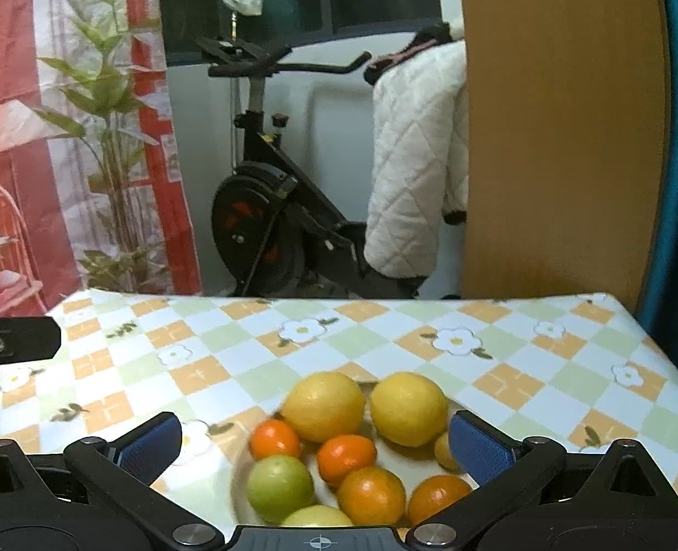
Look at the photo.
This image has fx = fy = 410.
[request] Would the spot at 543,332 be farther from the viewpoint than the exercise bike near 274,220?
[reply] No.
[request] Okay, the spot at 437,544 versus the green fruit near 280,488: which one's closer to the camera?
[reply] spot at 437,544
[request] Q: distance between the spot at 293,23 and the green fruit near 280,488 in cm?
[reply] 173.1
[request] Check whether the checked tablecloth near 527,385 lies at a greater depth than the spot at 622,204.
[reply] No.
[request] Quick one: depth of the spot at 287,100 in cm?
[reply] 145.9
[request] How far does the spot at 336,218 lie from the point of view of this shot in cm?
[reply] 116.5
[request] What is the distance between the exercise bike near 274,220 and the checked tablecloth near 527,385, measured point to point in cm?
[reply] 105.4
